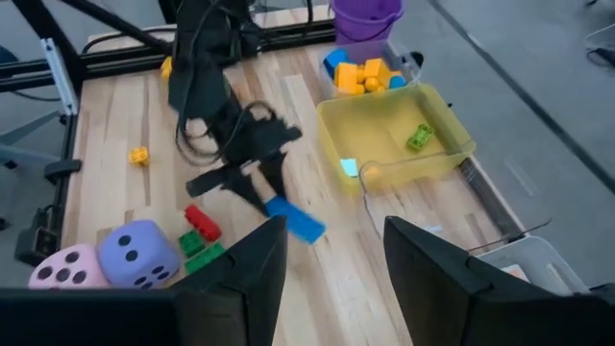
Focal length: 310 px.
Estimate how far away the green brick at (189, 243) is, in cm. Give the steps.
Real span ≈ 3.5 cm
Edges: (182, 249), (201, 236)
Span in the image = √((201 - 182)² + (249 - 236)²) = 23 px
Distance from the camera = focal length · real span / span in the image = 310 · 3.5 / 23 = 47.2 cm
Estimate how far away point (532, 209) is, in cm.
52.0
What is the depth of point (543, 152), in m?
1.764
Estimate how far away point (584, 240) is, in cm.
146.2
